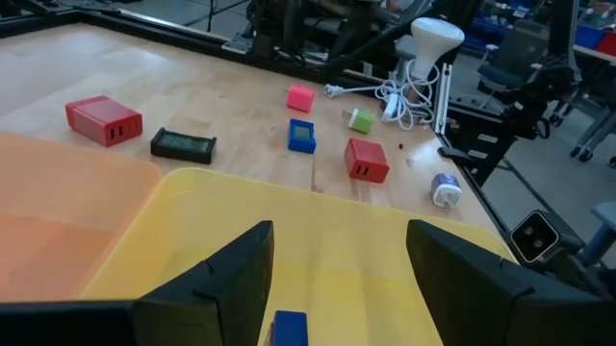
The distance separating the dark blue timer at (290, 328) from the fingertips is 0.06 meters.
